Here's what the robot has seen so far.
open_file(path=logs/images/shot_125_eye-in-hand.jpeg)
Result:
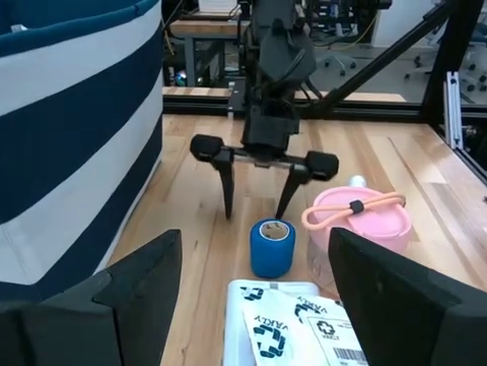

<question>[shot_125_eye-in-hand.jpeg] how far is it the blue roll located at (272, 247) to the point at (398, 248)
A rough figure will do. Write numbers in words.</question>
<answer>twelve centimetres</answer>
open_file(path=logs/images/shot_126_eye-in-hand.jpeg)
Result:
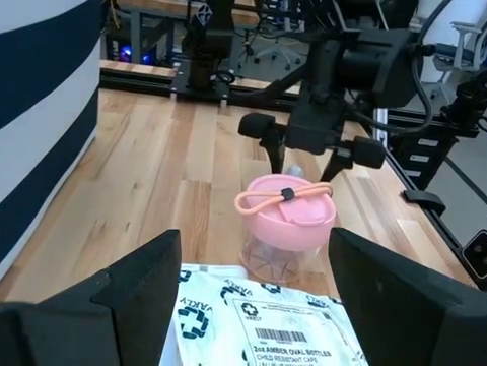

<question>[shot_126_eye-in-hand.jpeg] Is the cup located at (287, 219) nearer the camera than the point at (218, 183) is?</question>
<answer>yes</answer>
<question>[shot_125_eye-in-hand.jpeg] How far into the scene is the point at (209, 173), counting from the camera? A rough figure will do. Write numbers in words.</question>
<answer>fifty-five centimetres</answer>
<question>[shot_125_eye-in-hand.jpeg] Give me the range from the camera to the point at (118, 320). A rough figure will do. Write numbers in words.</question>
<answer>six centimetres</answer>
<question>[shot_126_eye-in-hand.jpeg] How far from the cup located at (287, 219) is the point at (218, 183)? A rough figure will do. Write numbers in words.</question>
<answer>twenty centimetres</answer>
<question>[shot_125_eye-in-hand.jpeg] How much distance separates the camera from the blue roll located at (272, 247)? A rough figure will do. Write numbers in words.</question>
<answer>thirty-four centimetres</answer>
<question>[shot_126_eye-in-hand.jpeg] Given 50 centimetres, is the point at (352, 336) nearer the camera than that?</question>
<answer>yes</answer>
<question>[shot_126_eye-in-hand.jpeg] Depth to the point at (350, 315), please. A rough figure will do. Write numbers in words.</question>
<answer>nine centimetres</answer>
